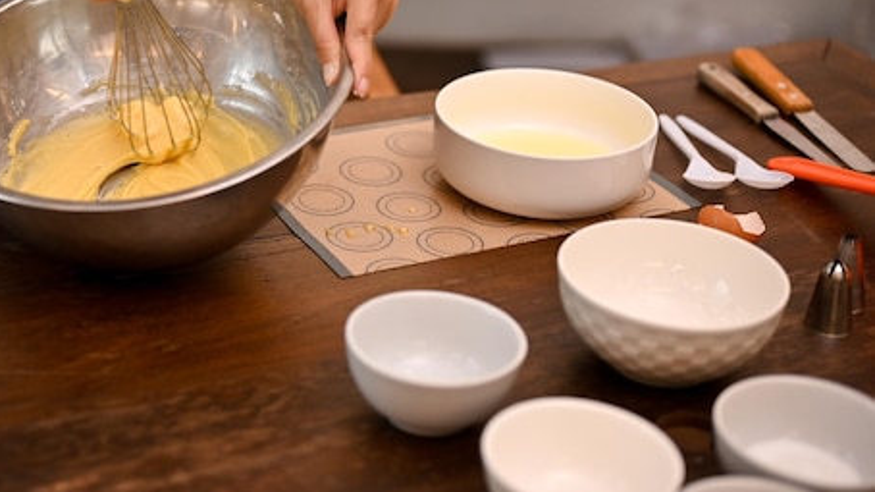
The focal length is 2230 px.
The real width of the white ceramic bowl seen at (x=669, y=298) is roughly 0.14 m.
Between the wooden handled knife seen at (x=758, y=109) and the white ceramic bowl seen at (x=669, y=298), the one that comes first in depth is the white ceramic bowl.
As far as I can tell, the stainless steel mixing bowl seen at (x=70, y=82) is 1.59 m from the camera.
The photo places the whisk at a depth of 1.56 m.
